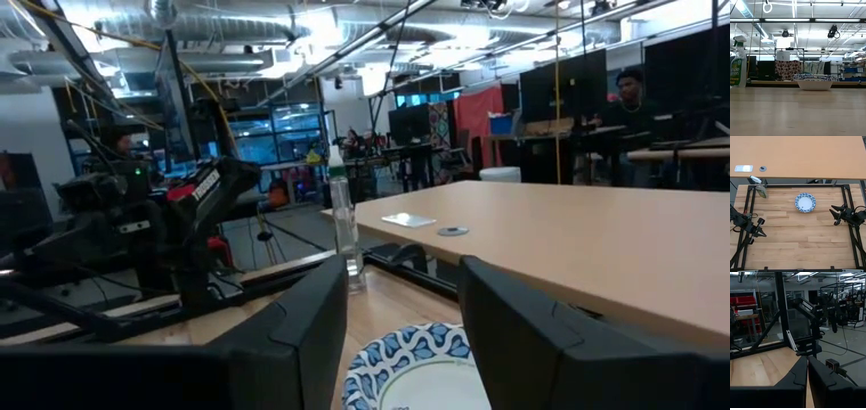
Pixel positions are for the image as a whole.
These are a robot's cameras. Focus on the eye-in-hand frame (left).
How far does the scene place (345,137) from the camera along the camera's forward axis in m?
5.137

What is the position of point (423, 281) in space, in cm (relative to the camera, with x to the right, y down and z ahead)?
(10.8, 14.1, 69.2)

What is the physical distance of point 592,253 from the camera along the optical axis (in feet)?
2.123

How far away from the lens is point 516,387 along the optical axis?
0.075 metres

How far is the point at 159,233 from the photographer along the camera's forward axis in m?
0.538

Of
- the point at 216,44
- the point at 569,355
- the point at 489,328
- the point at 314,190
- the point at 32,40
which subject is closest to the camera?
the point at 569,355

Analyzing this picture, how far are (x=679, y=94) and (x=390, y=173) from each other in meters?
2.887

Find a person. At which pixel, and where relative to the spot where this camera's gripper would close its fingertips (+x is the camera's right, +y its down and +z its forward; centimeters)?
(627, 96), offset (192.0, -82.5, 258.1)

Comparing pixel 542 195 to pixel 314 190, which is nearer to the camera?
pixel 542 195

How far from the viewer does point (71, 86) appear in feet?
12.613

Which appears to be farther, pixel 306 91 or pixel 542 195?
pixel 306 91

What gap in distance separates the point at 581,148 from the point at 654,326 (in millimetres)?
2681

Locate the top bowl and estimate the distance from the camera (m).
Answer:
[416, 365], 0.420 m

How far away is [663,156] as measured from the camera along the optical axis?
219.9 centimetres

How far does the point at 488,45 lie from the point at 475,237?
5.204 m

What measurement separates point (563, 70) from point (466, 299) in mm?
3203

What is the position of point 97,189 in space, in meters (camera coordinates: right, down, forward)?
(-0.369, -0.024, 0.502)

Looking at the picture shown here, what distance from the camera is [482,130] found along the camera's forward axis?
3806 millimetres

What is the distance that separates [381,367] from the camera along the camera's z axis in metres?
0.400
